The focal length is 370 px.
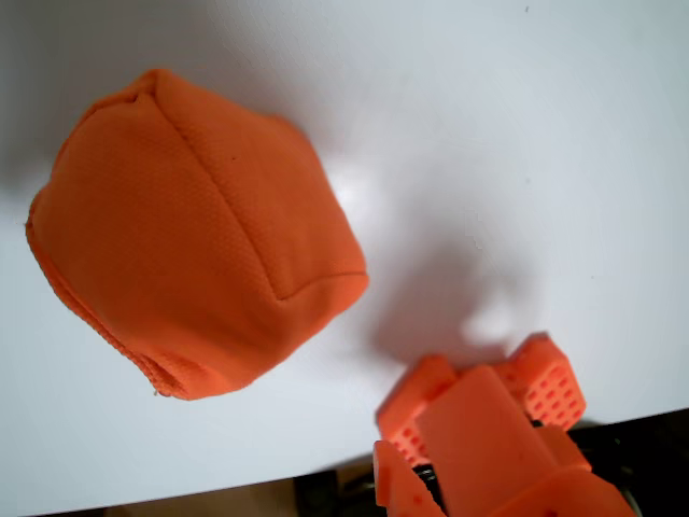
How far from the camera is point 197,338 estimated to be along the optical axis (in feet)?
0.26

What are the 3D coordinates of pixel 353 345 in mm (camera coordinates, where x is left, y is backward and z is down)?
(-5, -164, 36)

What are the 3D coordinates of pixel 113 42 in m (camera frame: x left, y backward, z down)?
(0.061, -0.100, -0.059)

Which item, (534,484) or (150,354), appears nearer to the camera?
(150,354)

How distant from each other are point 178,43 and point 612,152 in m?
0.15

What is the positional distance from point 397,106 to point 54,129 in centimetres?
10.2

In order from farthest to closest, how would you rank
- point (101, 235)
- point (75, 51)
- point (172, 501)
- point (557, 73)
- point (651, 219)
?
point (172, 501)
point (651, 219)
point (557, 73)
point (75, 51)
point (101, 235)

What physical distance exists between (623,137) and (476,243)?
0.208ft

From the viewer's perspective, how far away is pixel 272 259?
76 millimetres

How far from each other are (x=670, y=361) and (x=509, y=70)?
194mm

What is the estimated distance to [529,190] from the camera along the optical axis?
0.14m

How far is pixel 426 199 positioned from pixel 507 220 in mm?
35

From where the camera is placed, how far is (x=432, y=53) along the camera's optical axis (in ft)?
0.37

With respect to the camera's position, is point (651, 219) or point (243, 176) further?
point (651, 219)

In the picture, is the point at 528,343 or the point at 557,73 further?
the point at 528,343

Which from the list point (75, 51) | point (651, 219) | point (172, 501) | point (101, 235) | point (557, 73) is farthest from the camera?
point (172, 501)

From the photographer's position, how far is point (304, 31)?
104 mm

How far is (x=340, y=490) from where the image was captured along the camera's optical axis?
0.20m

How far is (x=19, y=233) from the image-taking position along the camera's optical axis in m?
0.12

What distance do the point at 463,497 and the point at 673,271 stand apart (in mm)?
142

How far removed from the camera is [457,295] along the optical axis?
0.522 ft

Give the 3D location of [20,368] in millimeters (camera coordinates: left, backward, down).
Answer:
(127, -147, 42)

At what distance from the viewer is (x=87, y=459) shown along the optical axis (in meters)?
0.18
